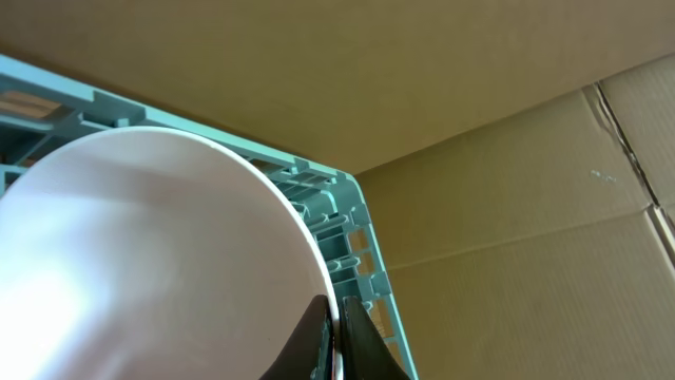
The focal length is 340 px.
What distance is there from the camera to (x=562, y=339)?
1.675 feet

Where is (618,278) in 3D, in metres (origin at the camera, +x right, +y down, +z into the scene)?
(0.422, 0.133, 0.503)

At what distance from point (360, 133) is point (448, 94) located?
124mm

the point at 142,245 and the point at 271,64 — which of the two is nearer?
the point at 142,245

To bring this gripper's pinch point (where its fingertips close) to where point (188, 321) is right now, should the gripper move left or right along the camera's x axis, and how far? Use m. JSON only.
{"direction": "left", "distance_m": 0.062}

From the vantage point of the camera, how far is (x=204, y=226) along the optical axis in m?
0.14

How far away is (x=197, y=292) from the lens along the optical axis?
146mm

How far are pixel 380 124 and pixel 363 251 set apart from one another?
173 mm

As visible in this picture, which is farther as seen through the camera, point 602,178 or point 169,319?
point 602,178

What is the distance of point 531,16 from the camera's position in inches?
12.19

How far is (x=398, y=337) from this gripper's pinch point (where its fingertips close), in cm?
38.0

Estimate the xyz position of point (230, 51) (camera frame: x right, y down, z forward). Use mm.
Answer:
(-79, -104, 259)

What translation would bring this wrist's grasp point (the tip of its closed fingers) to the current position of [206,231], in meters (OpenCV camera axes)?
(-0.053, -0.017, 0.048)

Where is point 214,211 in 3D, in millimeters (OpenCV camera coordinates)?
(-48, 9, 138)

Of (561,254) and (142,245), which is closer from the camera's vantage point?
(142,245)

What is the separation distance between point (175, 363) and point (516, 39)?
0.39 metres

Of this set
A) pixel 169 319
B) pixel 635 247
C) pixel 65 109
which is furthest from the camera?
pixel 635 247

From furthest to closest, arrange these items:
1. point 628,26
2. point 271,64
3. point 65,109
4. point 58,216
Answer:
point 628,26 → point 271,64 → point 65,109 → point 58,216

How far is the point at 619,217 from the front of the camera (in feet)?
1.71

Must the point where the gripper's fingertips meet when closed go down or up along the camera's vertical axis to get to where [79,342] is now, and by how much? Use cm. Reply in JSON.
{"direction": "down", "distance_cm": 2.6}

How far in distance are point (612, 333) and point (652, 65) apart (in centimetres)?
41.4

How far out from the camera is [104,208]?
133mm

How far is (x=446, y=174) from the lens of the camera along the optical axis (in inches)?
24.88

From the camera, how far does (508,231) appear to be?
576 mm

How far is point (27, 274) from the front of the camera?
122 mm

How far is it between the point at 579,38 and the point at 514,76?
0.07 meters
